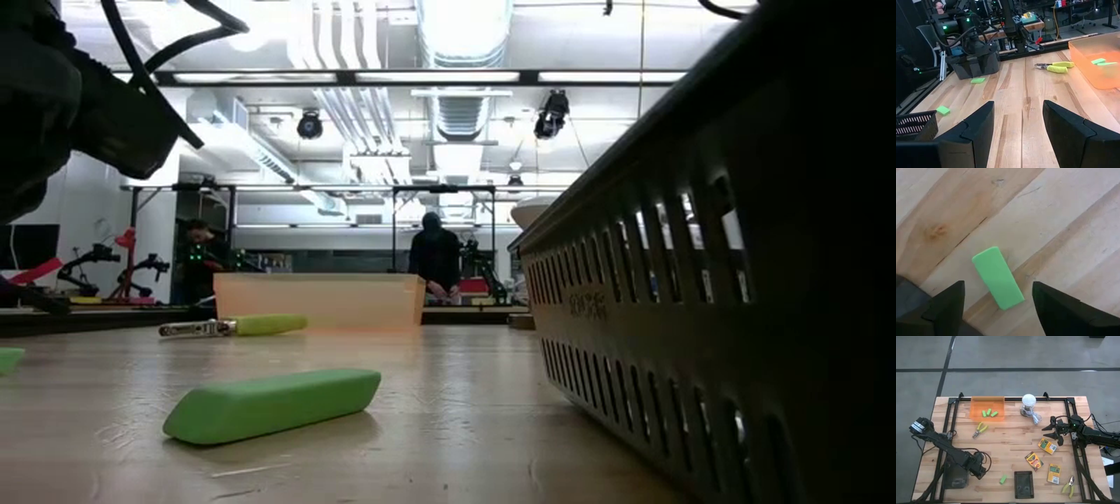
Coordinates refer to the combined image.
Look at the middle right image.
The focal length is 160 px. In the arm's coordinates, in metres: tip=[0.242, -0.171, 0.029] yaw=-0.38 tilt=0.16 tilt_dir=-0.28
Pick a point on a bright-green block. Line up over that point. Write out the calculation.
Bright-green block: at (997, 277)
Going straight down, the gripper lands at: (992, 274)
Error right in the picture ≈ 0.004 m
Error up in the picture ≈ -0.004 m
Picture right, in the arm's axes = (cos(yaw), sin(yaw)) = (cos(-0.38), sin(-0.38)) = (0.929, -0.371)
Picture up, in the arm's axes = (-sin(yaw), cos(yaw)) = (0.371, 0.929)
Move = error right × picture right + error up × picture up = 0.004 × (0.929, -0.371) + (-0.004) × (0.371, 0.929) = (0.002, -0.005) m
Target = tip + move = (0.242, -0.171) + (0.002, -0.005) = (0.244, -0.176) m
Length of the move = √(0.002² + (-0.005)²) = 0.005 m
Already lined up (within 0.02 m)? 0.005 < 0.02, so yes
